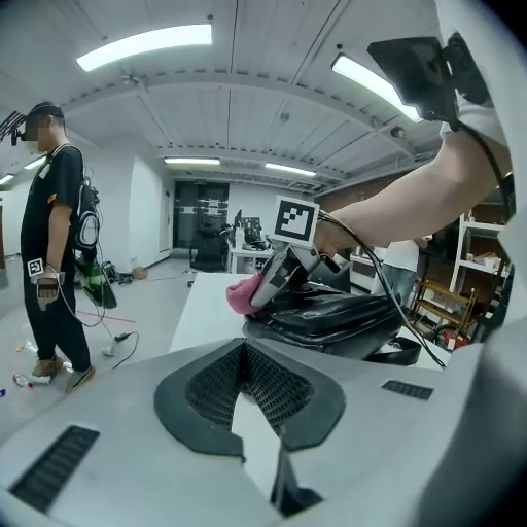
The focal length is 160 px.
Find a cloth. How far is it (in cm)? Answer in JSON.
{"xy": [243, 297], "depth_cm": 26.3}
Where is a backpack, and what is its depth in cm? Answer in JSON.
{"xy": [332, 320], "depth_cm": 16.2}
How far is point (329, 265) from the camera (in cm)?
24.3
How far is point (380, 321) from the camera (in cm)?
17.2
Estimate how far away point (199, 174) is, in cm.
427.0
